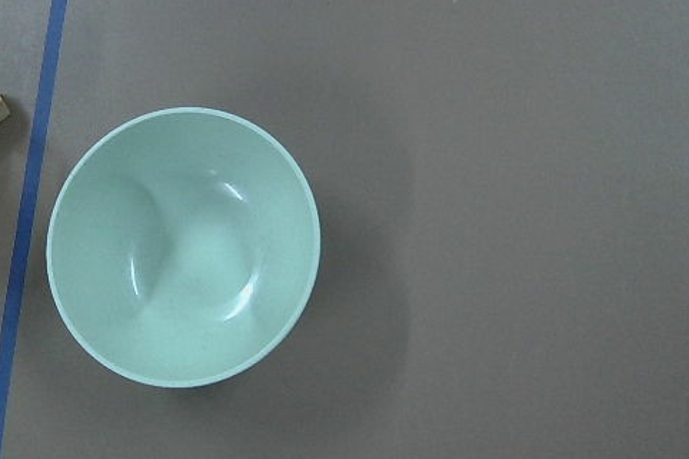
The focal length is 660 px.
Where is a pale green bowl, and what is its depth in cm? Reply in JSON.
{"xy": [183, 240], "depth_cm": 37.0}
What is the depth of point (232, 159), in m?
0.347
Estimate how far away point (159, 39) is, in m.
0.399
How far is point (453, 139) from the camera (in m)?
0.359
